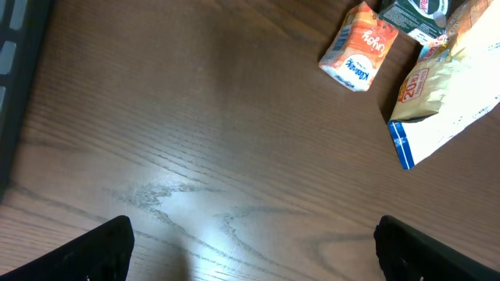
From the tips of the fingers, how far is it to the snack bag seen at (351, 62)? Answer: 8.4 inches
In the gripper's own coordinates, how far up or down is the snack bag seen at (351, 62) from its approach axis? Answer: up: 1.3 inches
